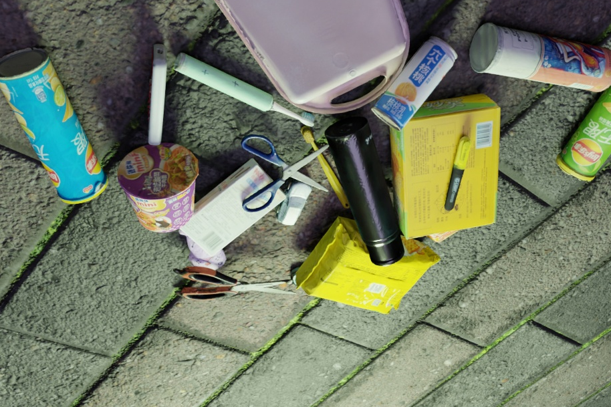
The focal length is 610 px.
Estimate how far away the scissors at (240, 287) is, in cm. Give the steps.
Opposite edges: (180, 275), (292, 275)
Real span parallel to the image plane ≈ 19.7 cm
Span in pixels = 292 − 180 = 112 px
Distance = focal length × real span / span in pixels = 610 × 19.7 / 112 = 107.3 cm
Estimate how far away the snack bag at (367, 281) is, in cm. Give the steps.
Opposite edges: (294, 279), (438, 256)
Real span parallel to the image plane ≈ 26.4 cm
Span in pixels = √((438 − 294)² + (279 − 256)²) = 146 px
Distance = focal length × real span / span in pixels = 610 × 26.4 / 146 = 110.3 cm
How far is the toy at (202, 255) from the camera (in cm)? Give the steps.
Opposite edges: (187, 245), (226, 260)
Real span parallel to the image plane ≈ 7.0 cm
Span in pixels = √((226 − 187)² + (260 − 245)²) = 42 px
Distance = focal length × real span / span in pixels = 610 × 7.0 / 42 = 101.7 cm
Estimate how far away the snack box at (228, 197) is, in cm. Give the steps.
Opposite edges: (191, 239), (269, 176)
Real span parallel to the image plane ≈ 16.0 cm
Span in pixels = √((269 − 191)² + (239 − 176)²) = 100 px
Distance = focal length × real span / span in pixels = 610 × 16.0 / 100 = 97.6 cm
